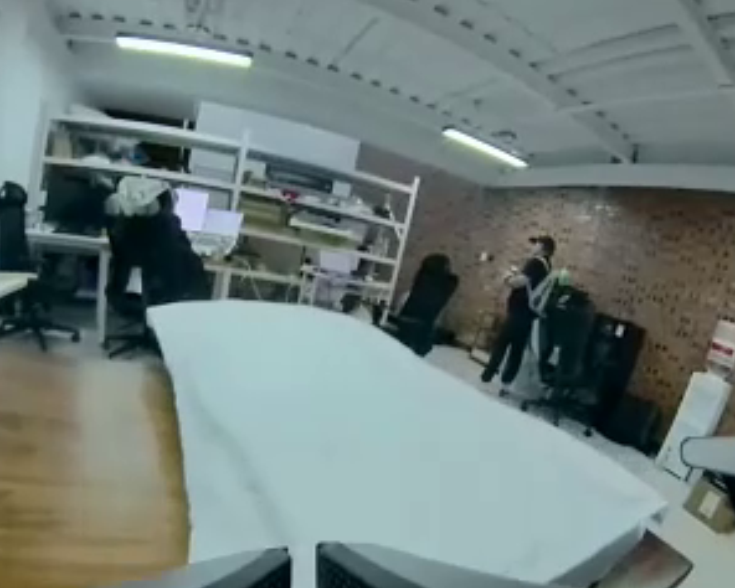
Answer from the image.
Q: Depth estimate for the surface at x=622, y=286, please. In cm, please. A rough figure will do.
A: 365 cm
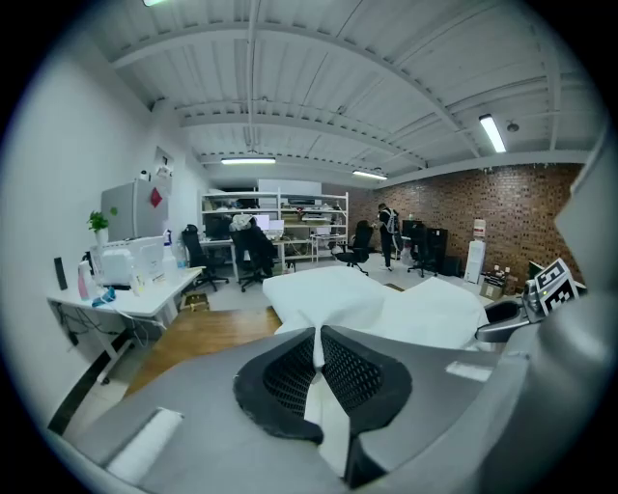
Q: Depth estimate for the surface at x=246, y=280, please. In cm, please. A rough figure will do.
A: 246 cm
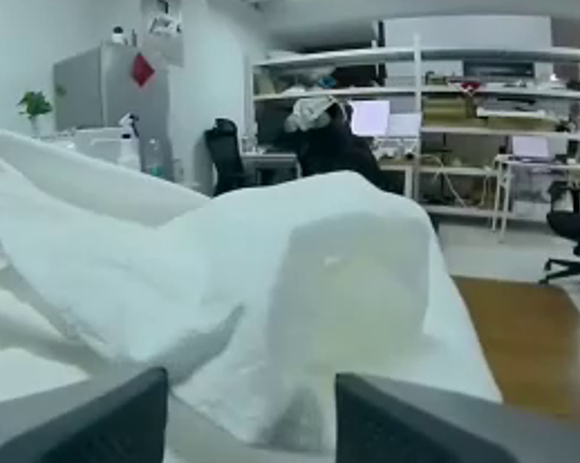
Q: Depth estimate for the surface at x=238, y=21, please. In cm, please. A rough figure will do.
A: 348 cm
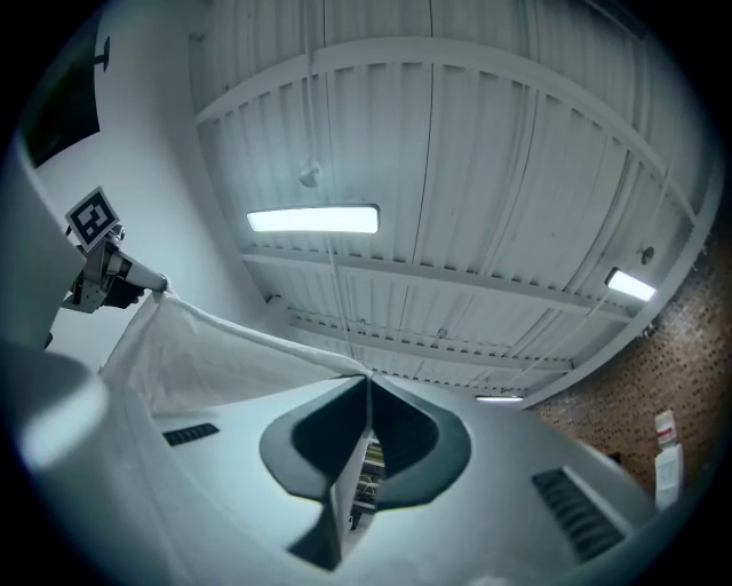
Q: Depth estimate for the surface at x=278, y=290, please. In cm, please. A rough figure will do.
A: 254 cm
